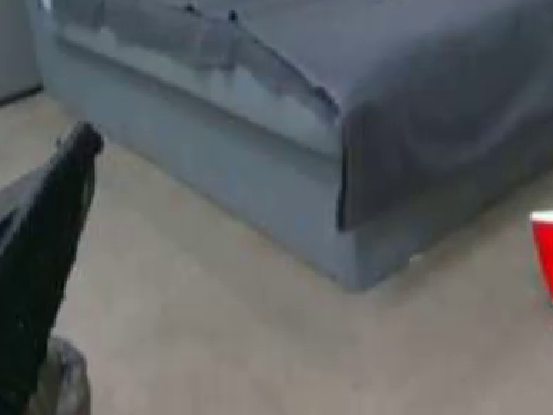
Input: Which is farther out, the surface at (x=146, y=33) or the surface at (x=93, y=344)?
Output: The surface at (x=146, y=33) is the farther one.
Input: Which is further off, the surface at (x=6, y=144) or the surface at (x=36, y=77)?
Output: It would be the surface at (x=36, y=77).
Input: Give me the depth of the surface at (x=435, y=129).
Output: Approximately 0.973 meters.
